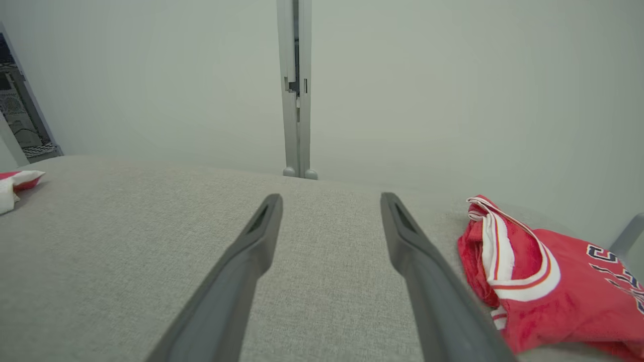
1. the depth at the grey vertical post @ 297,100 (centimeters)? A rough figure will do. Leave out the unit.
67
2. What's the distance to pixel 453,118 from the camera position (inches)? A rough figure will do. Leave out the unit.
24
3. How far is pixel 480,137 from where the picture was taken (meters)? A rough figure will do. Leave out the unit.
0.61
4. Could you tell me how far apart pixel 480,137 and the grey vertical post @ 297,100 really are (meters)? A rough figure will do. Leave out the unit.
0.48
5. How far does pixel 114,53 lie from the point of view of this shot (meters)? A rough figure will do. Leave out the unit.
0.70
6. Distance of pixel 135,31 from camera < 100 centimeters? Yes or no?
Yes.
